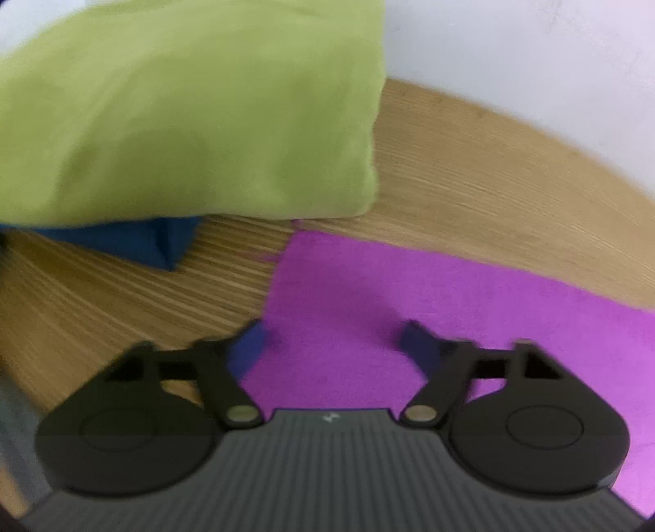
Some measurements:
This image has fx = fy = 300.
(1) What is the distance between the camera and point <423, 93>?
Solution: 24.9 centimeters
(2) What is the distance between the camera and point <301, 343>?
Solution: 14.5 centimeters
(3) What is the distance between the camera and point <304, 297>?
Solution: 15.6 centimeters
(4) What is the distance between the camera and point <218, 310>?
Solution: 14.9 centimeters
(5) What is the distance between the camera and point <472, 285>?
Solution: 15.8 centimeters
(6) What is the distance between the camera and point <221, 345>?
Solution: 9.3 centimeters
